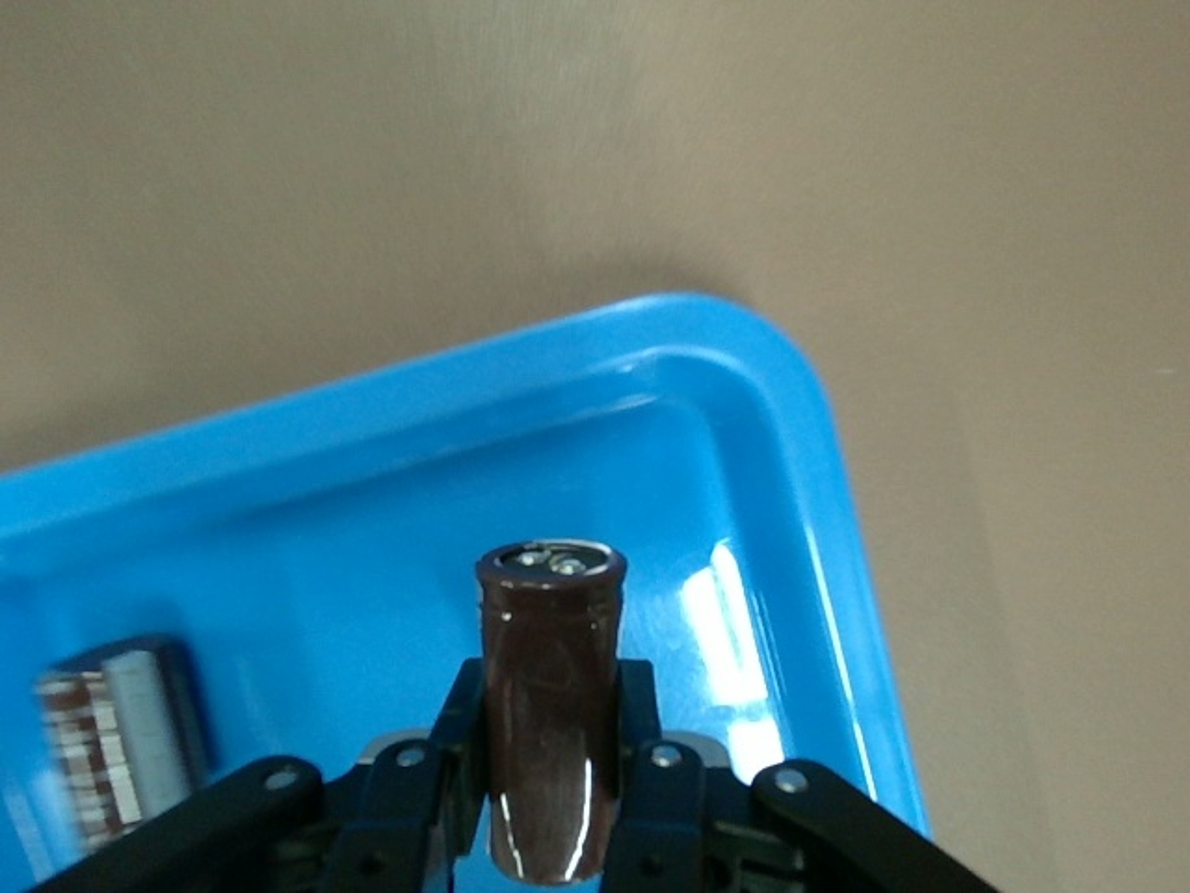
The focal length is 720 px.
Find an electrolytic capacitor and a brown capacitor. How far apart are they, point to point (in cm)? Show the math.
Electrolytic capacitor: at (118, 702), depth ≈ 17.2 cm
Brown capacitor: at (551, 590), depth ≈ 13.5 cm
Difference in the image plane ≈ 11.3 cm
Depth difference = 17.2 - 13.5 = 3.7 cm
Distance = √(difference in the image plane² + depth difference²) = √(11.3² + 3.7²) = 11.9 cm
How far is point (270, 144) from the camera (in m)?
0.185
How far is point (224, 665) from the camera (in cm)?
19.8
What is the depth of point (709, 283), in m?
0.190
